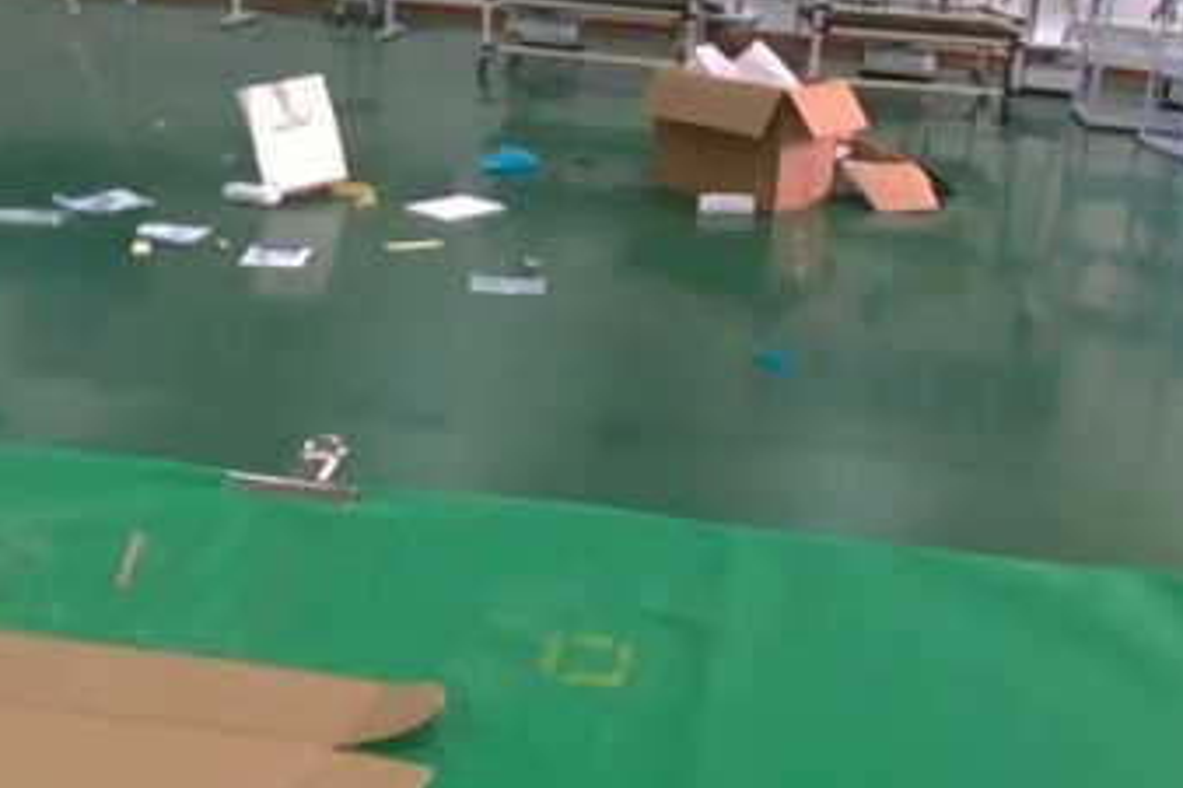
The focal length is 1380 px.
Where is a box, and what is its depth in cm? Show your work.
Pixel: (729, 138)
Opposite edges: (653, 135), (834, 149)
Size in the image = √((834 − 653)² + (149 − 135)²) = 182 px
True size ≈ 58.2 cm
Distance = focal length × true size / size in the image = 1380 × 58.2 / 182 = 441.3 cm
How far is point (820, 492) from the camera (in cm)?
268.7
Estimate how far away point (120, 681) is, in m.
0.581
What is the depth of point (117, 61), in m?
5.396
